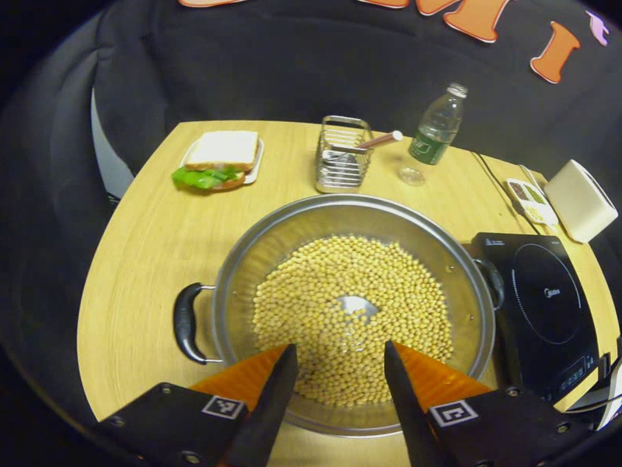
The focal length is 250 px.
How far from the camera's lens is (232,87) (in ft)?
1.496

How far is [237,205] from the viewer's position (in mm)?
346

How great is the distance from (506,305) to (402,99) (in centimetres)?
52.4

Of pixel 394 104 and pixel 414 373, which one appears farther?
pixel 394 104

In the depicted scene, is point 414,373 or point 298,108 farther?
point 298,108

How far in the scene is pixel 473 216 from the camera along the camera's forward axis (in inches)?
15.15

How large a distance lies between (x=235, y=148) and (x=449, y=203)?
1.272ft

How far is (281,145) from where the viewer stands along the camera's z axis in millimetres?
460

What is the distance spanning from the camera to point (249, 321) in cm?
22.5

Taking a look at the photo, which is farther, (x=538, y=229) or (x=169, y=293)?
(x=538, y=229)

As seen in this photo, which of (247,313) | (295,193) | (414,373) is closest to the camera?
(414,373)

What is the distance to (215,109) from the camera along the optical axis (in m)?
0.506

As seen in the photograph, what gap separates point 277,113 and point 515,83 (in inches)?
24.32

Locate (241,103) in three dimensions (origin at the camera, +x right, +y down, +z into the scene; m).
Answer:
(-0.175, -0.343, 0.498)

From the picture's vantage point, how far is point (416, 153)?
0.376 meters

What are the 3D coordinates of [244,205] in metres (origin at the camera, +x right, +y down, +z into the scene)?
(-0.097, -0.046, 0.349)

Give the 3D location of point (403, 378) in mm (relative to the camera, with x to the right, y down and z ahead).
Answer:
(42, 79, 94)

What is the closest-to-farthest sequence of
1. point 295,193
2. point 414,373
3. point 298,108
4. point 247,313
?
point 414,373
point 247,313
point 295,193
point 298,108

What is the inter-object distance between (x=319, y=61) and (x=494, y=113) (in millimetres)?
474

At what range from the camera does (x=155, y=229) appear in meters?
0.301

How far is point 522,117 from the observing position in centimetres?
43.2

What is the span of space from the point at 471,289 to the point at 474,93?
21.48 inches

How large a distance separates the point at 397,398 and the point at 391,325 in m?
0.168
